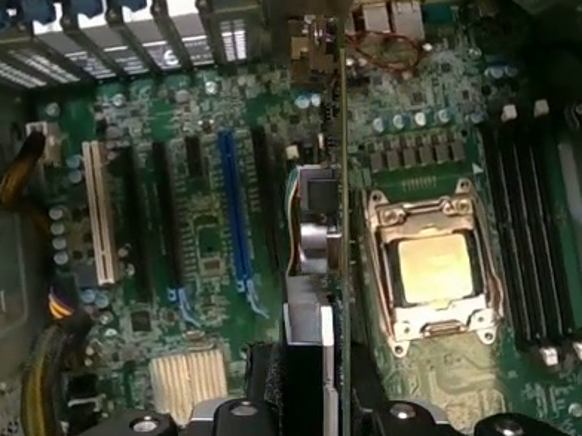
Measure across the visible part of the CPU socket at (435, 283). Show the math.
True span ≈ 8.1 cm
Opposite edges: (424, 202), (443, 334)
Span in pixels = sqrt((443 - 424)^2 + (334 - 202)^2) = 133 px
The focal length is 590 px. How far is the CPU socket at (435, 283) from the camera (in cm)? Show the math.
Distance from the camera = focal length * true span / span in pixels = 590 * 8.1 / 133 = 35.9 cm
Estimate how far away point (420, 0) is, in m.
0.35
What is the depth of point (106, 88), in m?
0.37
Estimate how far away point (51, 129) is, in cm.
35.1
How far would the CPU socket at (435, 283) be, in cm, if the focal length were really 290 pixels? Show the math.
Distance from the camera = focal length * true span / span in pixels = 290 * 8.1 / 133 = 17.7 cm
